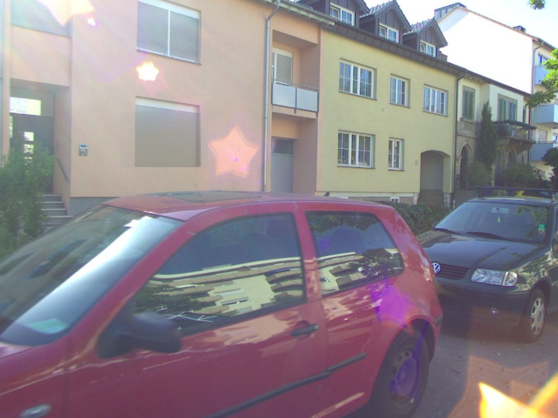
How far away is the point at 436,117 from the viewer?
24.1 m

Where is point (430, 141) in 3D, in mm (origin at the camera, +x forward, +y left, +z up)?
(23783, -8057, 3440)

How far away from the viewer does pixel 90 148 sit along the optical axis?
12.4 m

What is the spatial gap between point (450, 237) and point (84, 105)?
34.9 ft

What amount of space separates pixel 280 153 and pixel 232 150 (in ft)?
12.5

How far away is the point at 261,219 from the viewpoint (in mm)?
2385

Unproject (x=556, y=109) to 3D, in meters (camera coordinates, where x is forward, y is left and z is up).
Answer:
(31.96, -19.78, 6.84)

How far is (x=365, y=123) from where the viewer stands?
66.1 feet

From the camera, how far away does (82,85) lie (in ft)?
39.9

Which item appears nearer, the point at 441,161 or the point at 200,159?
the point at 200,159

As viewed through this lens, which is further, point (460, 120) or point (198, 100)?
point (460, 120)

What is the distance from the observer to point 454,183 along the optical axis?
2674 cm

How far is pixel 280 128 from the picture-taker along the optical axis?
18.4 m

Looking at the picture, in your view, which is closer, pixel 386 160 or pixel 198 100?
pixel 198 100

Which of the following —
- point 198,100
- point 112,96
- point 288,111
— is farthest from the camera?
point 288,111

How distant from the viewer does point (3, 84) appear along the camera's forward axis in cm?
1101

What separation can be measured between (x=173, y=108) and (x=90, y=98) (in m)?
2.67

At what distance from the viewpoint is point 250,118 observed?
52.4 feet

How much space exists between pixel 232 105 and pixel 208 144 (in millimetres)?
1667

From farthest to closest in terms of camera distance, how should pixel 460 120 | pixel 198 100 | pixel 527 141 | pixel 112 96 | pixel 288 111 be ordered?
pixel 527 141
pixel 460 120
pixel 288 111
pixel 198 100
pixel 112 96

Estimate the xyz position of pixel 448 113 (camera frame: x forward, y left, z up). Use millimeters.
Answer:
(24840, -9421, 5105)

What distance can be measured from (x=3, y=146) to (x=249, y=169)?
767cm

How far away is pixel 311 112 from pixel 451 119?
11040 mm
